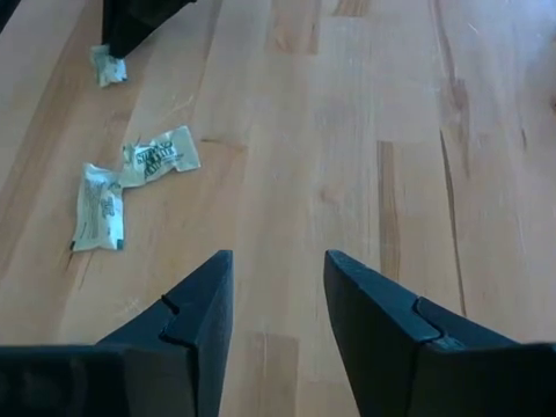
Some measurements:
Prompt: Taking the surface at 151,361 as the reference, how far behind it is the surface at 535,174 in depth in inches? Reply in plain English.
Response: Roughly 8.5 inches farther from the camera.

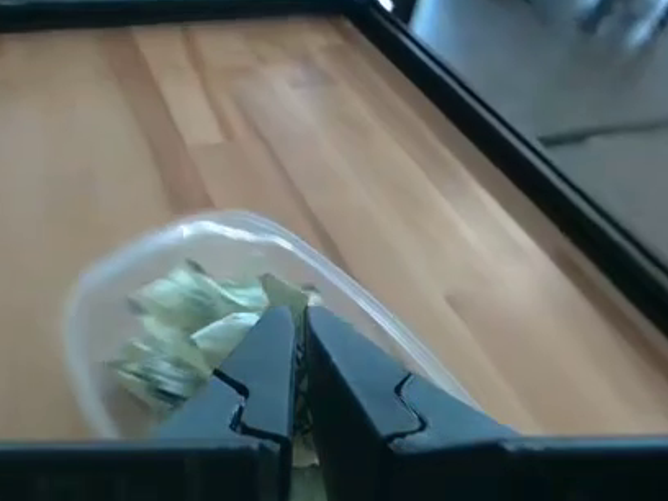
Prompt: Taking the surface at 249,202 as the reference, how far behind it is the surface at 323,33 in depth in inches? Reply in plain English.
Response: Roughly 6.1 inches farther from the camera.

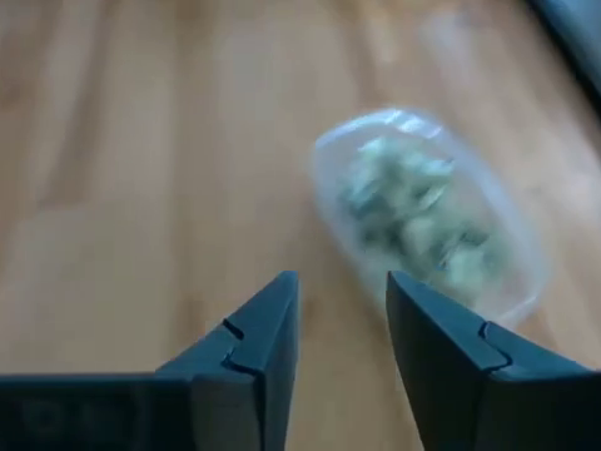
Prompt: Taking the surface at 292,267 as the reference, how far behind it is the surface at 428,88 in depth in inches? Reply in plain English.
Response: Roughly 3.6 inches farther from the camera.

